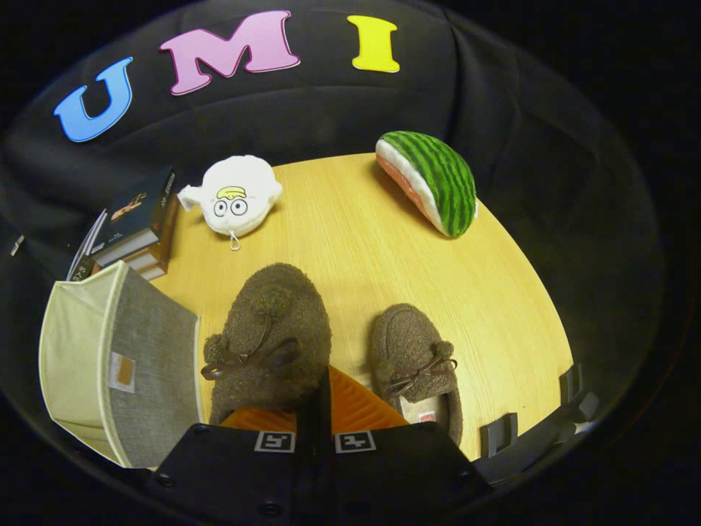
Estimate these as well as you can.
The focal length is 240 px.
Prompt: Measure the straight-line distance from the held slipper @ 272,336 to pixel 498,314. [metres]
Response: 0.345 meters

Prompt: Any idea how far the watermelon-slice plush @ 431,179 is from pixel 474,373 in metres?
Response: 0.340 meters

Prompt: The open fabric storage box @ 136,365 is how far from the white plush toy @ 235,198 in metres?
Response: 0.328 meters

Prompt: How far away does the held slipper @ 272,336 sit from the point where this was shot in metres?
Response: 0.122 meters

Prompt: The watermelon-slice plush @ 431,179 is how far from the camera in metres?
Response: 0.358 meters

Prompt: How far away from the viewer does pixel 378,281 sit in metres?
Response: 0.359 meters

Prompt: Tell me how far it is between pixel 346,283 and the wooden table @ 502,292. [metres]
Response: 0.264 meters

